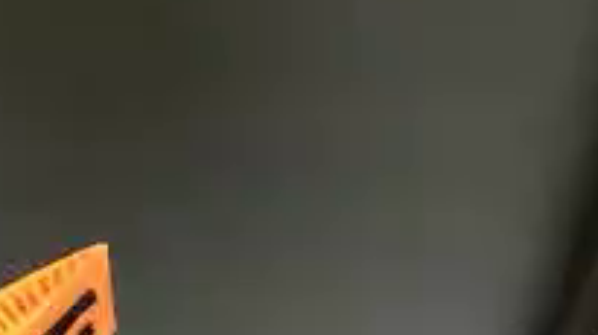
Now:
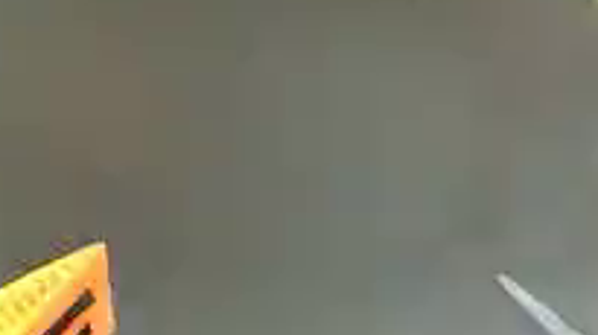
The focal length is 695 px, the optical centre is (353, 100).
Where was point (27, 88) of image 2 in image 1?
out of view
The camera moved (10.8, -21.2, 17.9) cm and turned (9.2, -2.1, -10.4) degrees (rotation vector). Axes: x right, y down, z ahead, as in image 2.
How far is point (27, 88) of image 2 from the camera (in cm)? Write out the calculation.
Same point in image 1: out of view, so can't triangulate
Estimated depth ≈ 16.6 cm
